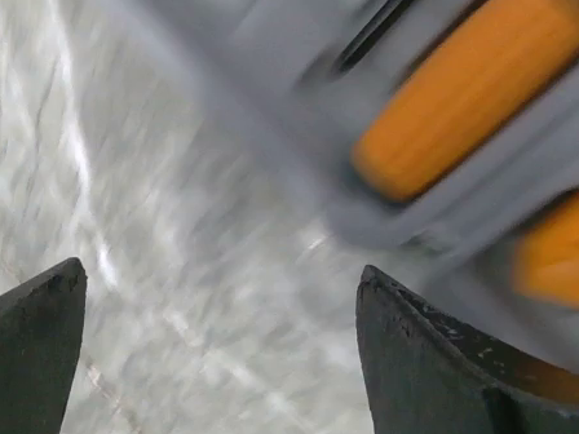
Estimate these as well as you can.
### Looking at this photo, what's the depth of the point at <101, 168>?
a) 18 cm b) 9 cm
a

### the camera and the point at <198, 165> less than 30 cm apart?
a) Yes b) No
a

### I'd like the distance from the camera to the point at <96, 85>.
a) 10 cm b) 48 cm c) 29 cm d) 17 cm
d

